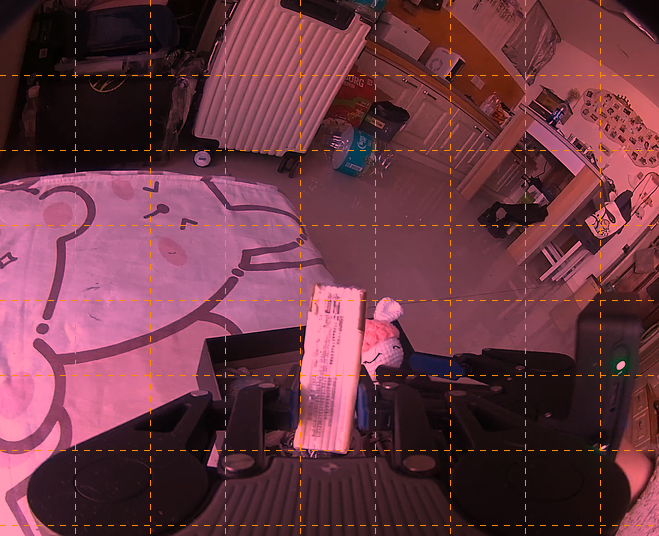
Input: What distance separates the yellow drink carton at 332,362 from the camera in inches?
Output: 4.9
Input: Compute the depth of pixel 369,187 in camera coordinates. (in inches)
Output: 43.3
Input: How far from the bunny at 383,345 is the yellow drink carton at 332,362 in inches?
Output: 5.7
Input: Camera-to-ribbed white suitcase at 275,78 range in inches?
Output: 24.3
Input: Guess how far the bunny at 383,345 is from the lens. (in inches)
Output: 10.3
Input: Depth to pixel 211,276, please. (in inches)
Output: 13.0
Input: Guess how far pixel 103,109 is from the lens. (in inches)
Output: 17.1
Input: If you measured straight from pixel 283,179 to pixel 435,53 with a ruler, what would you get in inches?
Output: 60.7
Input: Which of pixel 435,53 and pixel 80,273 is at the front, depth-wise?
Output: pixel 80,273
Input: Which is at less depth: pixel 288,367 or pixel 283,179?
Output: pixel 288,367
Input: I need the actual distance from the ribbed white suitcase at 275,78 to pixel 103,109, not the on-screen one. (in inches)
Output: 16.7
